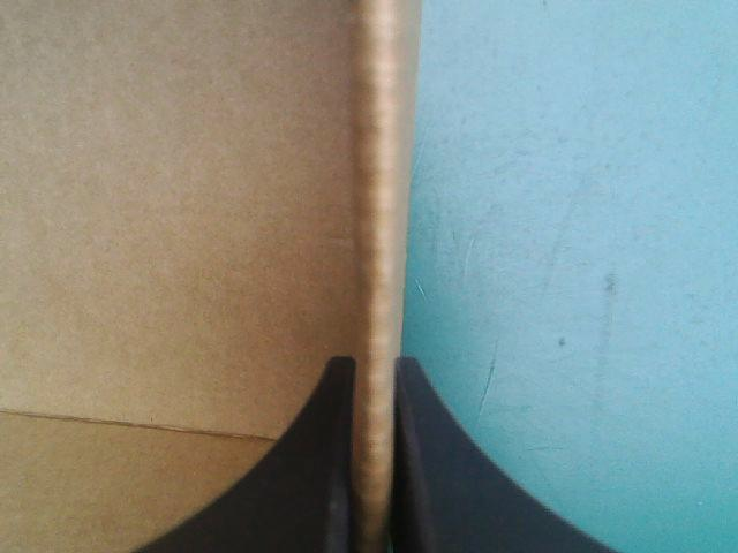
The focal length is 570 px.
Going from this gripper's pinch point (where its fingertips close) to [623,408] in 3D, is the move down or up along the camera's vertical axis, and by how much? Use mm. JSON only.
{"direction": "down", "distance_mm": 48}

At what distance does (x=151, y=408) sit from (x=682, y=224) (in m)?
0.257

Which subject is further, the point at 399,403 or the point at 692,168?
the point at 692,168

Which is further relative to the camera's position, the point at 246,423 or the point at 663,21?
the point at 663,21

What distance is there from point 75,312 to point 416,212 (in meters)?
0.172

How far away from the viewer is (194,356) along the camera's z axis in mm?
178

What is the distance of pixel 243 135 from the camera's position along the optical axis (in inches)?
6.28

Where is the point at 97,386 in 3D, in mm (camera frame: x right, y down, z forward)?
(-86, 44, 184)

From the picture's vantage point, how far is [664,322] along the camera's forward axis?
0.288 m

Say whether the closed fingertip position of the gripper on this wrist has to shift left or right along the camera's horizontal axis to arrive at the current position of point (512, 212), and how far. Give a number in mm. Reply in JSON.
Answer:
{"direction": "right", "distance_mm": 74}

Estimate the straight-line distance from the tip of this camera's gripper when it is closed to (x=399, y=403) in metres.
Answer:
0.025

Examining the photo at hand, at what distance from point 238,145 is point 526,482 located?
23.0cm

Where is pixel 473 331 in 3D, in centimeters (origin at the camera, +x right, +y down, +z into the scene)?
(5.5, 4.3, 29.6)

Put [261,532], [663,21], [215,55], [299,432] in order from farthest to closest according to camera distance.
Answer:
[663,21] > [215,55] > [299,432] > [261,532]

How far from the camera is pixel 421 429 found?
0.089 m

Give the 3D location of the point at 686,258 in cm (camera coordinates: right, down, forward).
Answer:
(16.0, 0.5, 28.8)

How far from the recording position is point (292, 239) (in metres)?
0.164

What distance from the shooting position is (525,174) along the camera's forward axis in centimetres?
29.3

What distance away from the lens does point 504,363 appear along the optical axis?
295 mm

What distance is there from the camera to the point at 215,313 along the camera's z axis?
0.173m

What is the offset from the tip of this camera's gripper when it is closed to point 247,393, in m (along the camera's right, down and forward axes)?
(-0.039, 0.013, 0.057)

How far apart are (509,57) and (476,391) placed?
173mm

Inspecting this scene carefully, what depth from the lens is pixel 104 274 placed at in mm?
173

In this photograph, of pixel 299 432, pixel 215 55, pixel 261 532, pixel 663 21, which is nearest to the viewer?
pixel 261 532

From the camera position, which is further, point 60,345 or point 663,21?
point 663,21

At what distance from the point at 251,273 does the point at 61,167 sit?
62mm

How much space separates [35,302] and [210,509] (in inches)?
5.55
